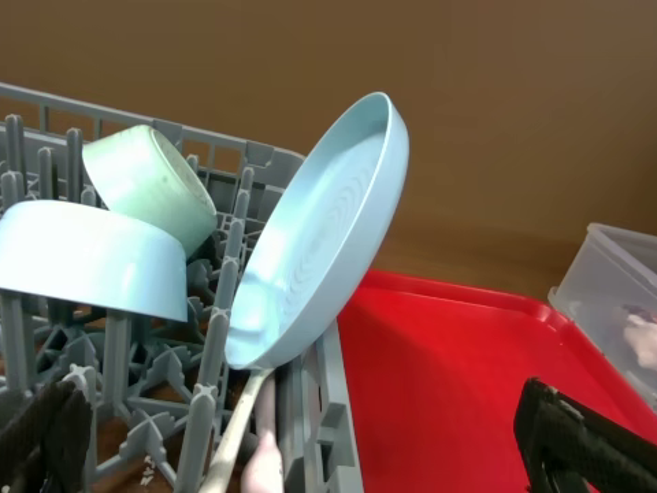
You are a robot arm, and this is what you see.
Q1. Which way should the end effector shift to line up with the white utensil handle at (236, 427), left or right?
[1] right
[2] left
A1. [2]

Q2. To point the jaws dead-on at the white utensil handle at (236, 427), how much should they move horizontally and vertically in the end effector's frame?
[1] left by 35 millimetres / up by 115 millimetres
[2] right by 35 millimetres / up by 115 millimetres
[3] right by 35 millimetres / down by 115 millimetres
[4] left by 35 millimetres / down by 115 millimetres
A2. [4]

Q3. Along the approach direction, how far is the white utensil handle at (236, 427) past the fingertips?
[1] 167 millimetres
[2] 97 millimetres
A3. [2]

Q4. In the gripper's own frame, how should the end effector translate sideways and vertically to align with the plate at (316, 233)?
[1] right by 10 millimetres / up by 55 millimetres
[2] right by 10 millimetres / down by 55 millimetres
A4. [2]

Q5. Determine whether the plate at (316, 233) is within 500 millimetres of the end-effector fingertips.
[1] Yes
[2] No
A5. [1]

